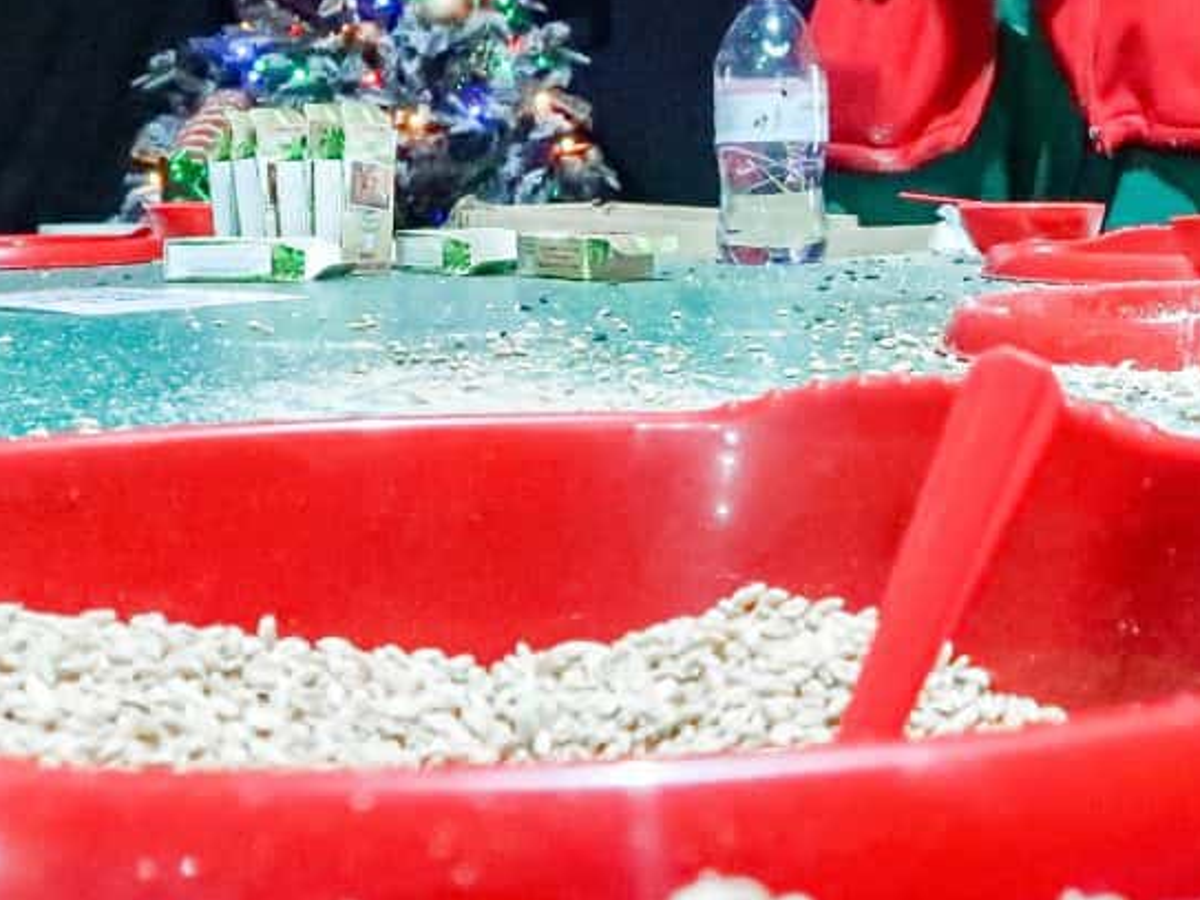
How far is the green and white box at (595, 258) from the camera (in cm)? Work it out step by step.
Opposite edges: (519, 257), (657, 258)
Physical size: about 9.8 cm
Apparent size = sqrt((657 - 519)^2 + (258 - 257)^2) = 138 px
Focal length: about 2130 px
Depth = focal length * physical size / apparent size = 2130 * 9.8 / 138 = 151.3 cm
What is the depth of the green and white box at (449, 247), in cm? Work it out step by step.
Opposite edges: (396, 253), (518, 249)
Physical size: about 9.5 cm
Apparent size = sqrt((518 - 396)^2 + (253 - 249)^2) = 122 px
Depth = focal length * physical size / apparent size = 2130 * 9.5 / 122 = 165.9 cm
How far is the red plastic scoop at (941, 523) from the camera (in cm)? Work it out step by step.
Opposite edges: (1027, 356), (872, 742)
Physical size: about 10.0 cm
Apparent size = sqrt((1027 - 872)^2 + (742 - 356)^2) = 416 px
Depth = focal length * physical size / apparent size = 2130 * 10.0 / 416 = 51.2 cm
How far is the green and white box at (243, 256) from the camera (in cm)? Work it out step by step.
Opposite edges: (161, 259), (346, 259)
Physical size: about 13.7 cm
Apparent size = 346 - 161 = 185 px
Depth = focal length * physical size / apparent size = 2130 * 13.7 / 185 = 157.7 cm
